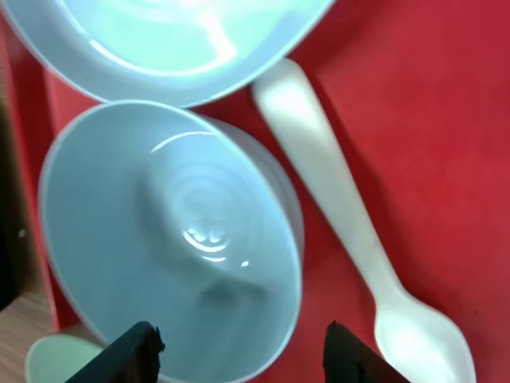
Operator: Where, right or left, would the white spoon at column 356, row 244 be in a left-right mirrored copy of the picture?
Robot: left
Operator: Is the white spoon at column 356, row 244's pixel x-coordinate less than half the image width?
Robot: no
